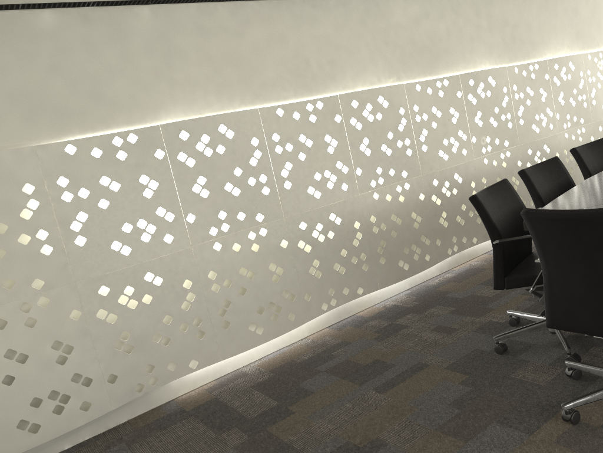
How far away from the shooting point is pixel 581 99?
16.0ft

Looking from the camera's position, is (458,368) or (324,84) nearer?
(458,368)

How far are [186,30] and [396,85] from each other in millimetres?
1472

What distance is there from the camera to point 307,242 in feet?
10.4

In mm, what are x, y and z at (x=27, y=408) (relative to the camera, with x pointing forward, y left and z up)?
(2331, 1221, -811)

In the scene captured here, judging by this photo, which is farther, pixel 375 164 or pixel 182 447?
pixel 375 164

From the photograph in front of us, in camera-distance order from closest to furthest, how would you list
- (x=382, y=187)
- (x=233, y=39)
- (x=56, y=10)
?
(x=56, y=10)
(x=233, y=39)
(x=382, y=187)

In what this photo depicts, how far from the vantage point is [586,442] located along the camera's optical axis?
169cm

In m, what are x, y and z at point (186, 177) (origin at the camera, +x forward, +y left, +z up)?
(2.75, 0.61, 0.26)

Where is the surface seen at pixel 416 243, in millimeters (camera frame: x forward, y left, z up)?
(3674, -810, -122)

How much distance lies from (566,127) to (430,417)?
3.72 metres

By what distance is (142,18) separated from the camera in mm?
2695

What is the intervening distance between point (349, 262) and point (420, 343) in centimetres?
79

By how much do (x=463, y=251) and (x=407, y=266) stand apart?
23.8 inches

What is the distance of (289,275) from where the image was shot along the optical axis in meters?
3.10

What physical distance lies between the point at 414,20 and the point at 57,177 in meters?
2.68

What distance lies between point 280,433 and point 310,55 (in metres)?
2.22

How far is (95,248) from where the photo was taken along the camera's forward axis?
98.2 inches

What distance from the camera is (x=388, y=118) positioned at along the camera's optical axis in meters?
3.54

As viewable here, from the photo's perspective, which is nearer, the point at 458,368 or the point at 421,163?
the point at 458,368

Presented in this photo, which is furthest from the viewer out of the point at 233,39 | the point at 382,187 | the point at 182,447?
the point at 382,187

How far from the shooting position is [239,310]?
291 cm

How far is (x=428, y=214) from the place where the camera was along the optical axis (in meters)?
3.75
